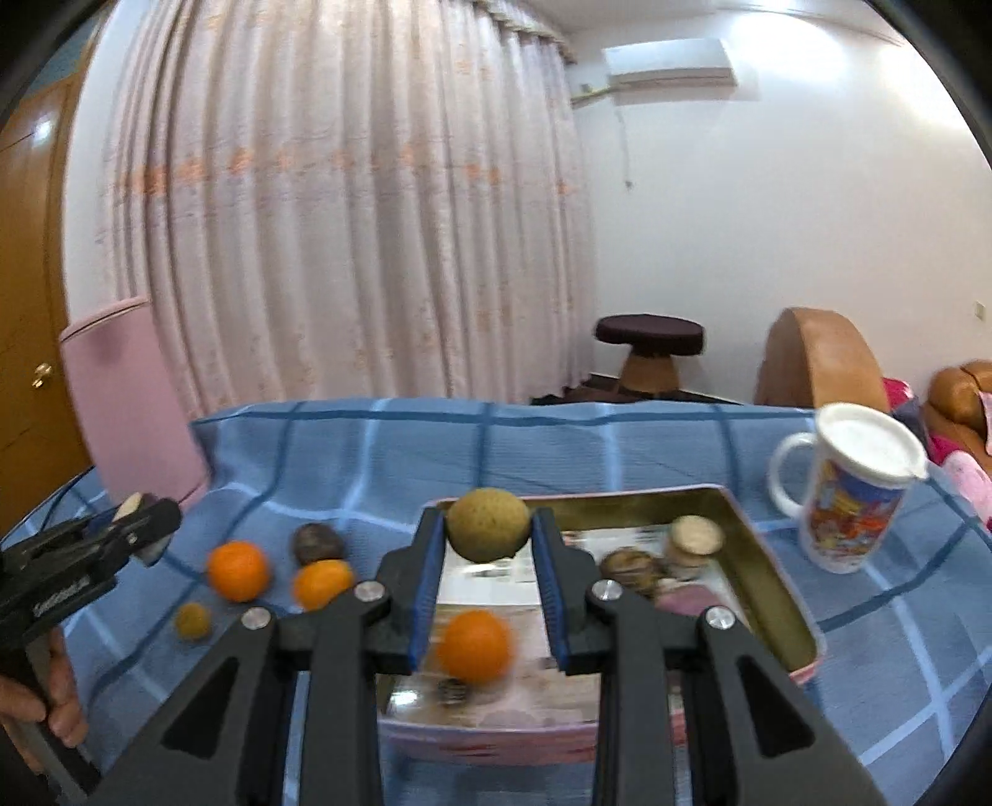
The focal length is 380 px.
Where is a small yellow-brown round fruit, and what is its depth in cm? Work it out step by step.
Position in the image: (487, 521)
Edge pixels: (488, 488), (488, 562)
Apparent size = 562 − 488 = 74 px
True size ≈ 2.3 cm
Depth = focal length × true size / apparent size = 380 × 2.3 / 74 = 11.8 cm
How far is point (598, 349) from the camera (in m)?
2.547
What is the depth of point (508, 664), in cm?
15.7
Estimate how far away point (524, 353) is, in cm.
202.6
